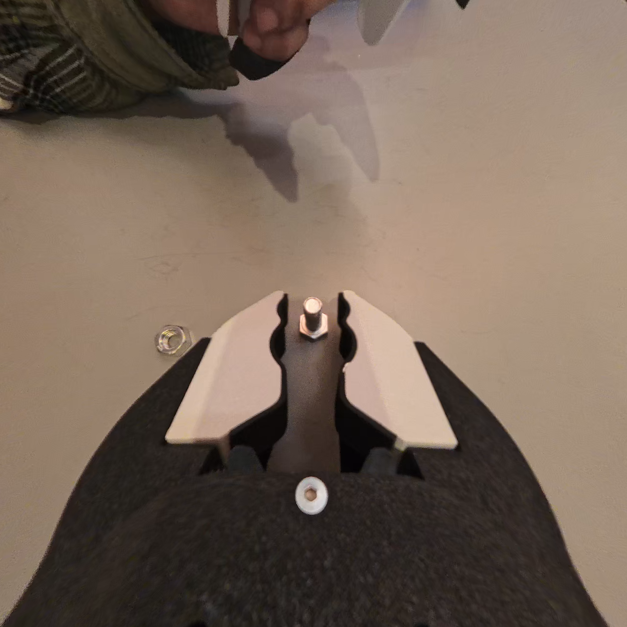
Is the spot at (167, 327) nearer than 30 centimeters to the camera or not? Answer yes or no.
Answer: yes
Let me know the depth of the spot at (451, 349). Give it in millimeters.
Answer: 156 millimeters
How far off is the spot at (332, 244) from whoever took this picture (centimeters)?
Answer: 17.9 centimeters
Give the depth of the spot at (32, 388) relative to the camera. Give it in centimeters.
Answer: 15.1 centimeters
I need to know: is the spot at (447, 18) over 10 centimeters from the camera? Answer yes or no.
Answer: yes
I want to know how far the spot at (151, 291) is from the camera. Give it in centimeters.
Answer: 16.9 centimeters
